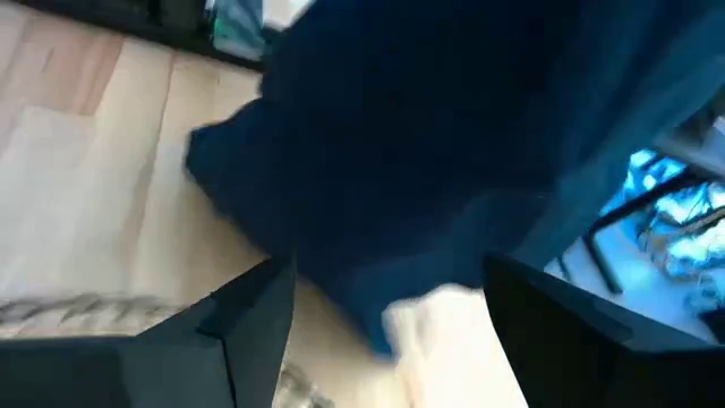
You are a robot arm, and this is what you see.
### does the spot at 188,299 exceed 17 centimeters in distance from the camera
Yes

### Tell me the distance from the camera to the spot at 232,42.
Roughly 37.5 centimeters from the viewpoint.

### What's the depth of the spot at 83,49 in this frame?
I'd estimate 31.6 centimeters.

